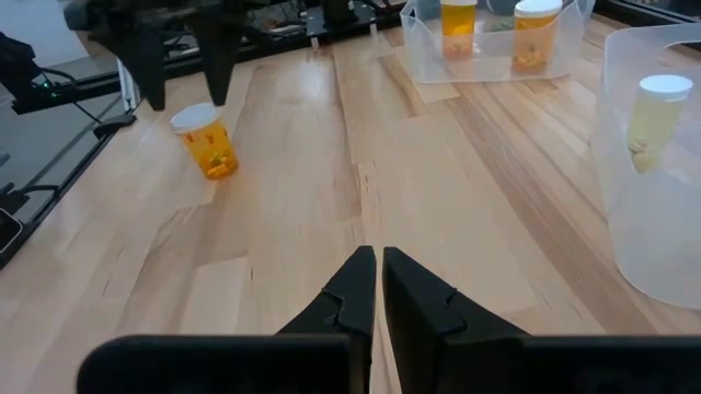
- 20 centimetres — is the bottle seen at (206, 140) closer than that to the camera?
[1] No
[2] Yes
- 1
- 40 centimetres — is pixel (398, 235) closer than that to the camera?
[1] No
[2] Yes
- 2
- 20 centimetres — is pixel (533, 126) closer than that to the camera?
[1] Yes
[2] No
- 2
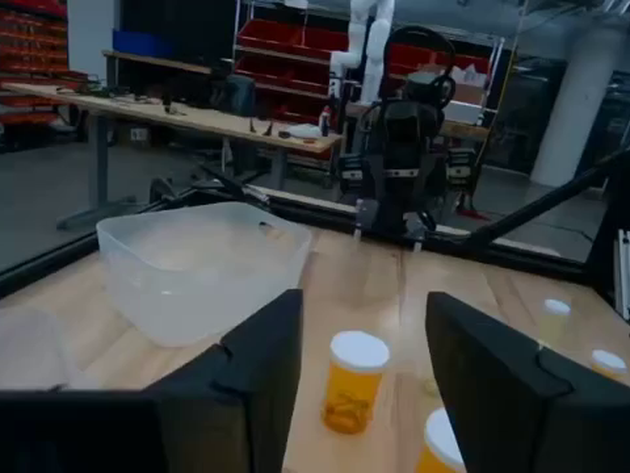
- 15 centimetres — is pixel (419, 431) closer than that to the camera?
[1] No
[2] Yes
- 1
- 10 centimetres — is the bottle seen at (353, 381) closer than that to the camera?
[1] No
[2] Yes
- 1
- 75 centimetres — is pixel (181, 218) closer than that to the camera?
[1] No
[2] Yes
- 2
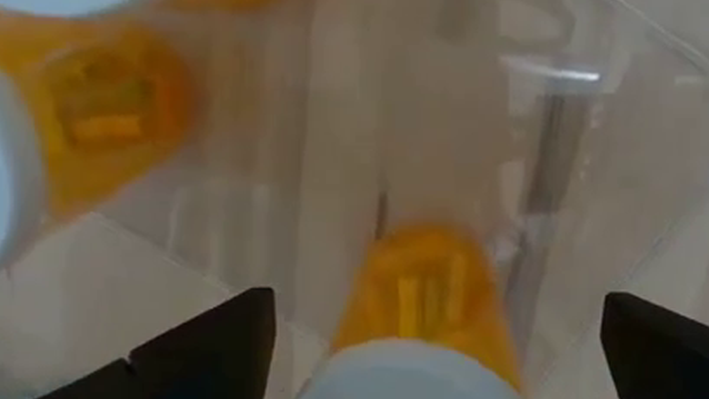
- 20 centimetres — is pixel (448, 19) closer than that to the camera?
[1] Yes
[2] No
- 1
- 6 centimetres — is pixel (177, 49) closer than that to the camera?
[1] Yes
[2] No
- 2
- 23 centimetres — is pixel (377, 4) closer than that to the camera?
[1] Yes
[2] No
- 1
